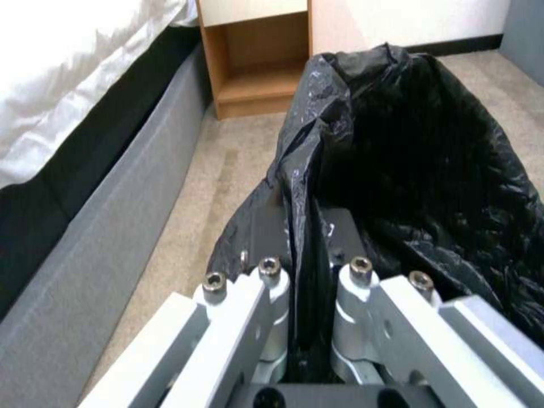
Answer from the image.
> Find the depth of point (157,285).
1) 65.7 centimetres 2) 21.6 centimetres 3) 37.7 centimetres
1) 65.7 centimetres
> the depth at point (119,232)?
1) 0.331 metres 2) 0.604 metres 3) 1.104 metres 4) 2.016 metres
2) 0.604 metres
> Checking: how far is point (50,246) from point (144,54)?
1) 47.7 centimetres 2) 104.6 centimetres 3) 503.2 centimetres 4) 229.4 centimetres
1) 47.7 centimetres
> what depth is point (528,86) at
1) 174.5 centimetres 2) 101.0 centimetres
2) 101.0 centimetres
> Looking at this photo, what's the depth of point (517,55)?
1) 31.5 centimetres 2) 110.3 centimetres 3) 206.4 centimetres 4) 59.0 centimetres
2) 110.3 centimetres
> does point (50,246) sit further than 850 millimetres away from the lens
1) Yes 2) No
2) No
